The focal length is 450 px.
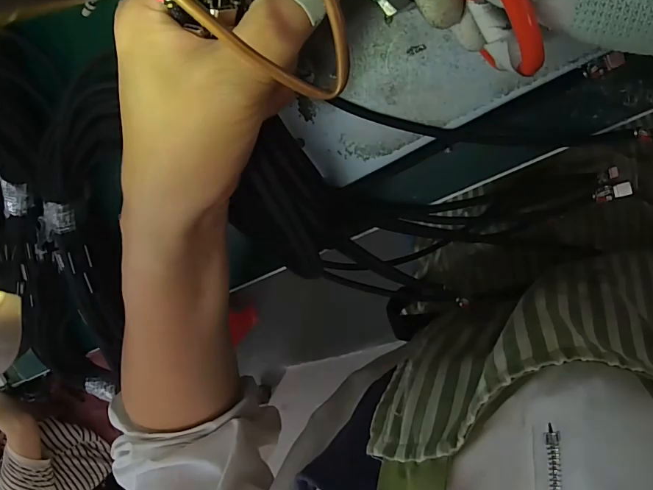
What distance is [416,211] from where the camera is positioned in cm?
24.1

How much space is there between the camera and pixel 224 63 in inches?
5.07

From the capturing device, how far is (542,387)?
14.8cm

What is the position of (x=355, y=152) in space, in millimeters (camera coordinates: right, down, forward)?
(14, -45, 215)

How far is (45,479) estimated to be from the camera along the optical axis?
796mm

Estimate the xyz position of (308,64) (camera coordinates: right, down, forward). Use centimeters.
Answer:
(-0.8, -8.4, 19.9)

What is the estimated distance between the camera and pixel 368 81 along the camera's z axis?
7.64 inches

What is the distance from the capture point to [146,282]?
0.181 meters

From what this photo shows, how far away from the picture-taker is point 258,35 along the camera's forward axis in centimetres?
12.6

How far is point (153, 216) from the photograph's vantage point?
0.160m

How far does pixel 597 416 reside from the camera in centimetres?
13.6

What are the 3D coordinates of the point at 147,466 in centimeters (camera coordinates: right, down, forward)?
(-11.5, 14.2, 24.9)
